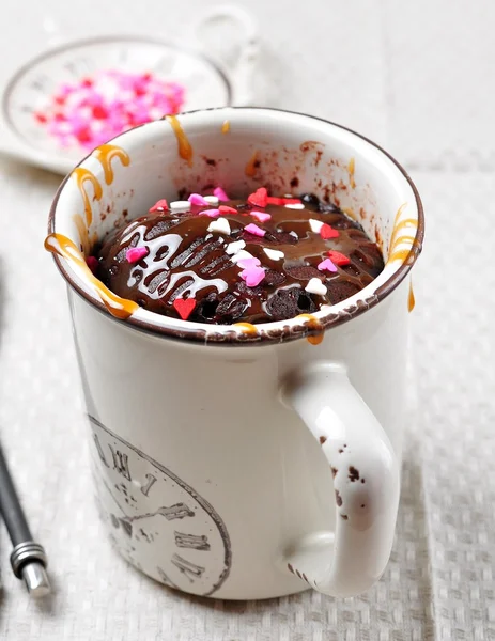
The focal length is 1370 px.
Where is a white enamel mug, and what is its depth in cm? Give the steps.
Location: (247, 394)
Opposite edges: (226, 108), (264, 595)
Size in pixels = sqrt((264 - 226)^2 + (595 - 108)^2) = 488 px
True size: about 12.0 cm
Distance from the camera = focal length * true size / size in pixels = 1370 * 12.0 / 488 = 33.7 cm
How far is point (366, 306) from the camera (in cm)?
31.0
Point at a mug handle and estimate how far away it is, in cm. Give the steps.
Location: (351, 483)
Opposite edges: (336, 363), (355, 594)
Size in pixels = sqrt((355 - 336)^2 + (594 - 363)^2) = 232 px
True size: about 5.2 cm
Distance from the camera = focal length * true size / size in pixels = 1370 * 5.2 / 232 = 30.7 cm
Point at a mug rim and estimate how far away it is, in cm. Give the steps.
Location: (273, 327)
Opposite edges: (77, 292), (417, 256)
Size in pixels = sqrt((417 - 77)^2 + (292 - 256)^2) = 342 px
True size: about 7.6 cm
Distance from the camera = focal length * true size / size in pixels = 1370 * 7.6 / 342 = 30.4 cm
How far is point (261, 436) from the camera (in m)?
0.326
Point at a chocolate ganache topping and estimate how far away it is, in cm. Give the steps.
Location: (238, 259)
Opposite edges: (89, 263), (380, 254)
Size in pixels = sqrt((380 - 89)^2 + (263 - 254)^2) = 291 px
True size: about 7.1 cm
Distance from the camera = focal length * true size / size in pixels = 1370 * 7.1 / 291 = 33.4 cm
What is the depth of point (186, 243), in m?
0.337
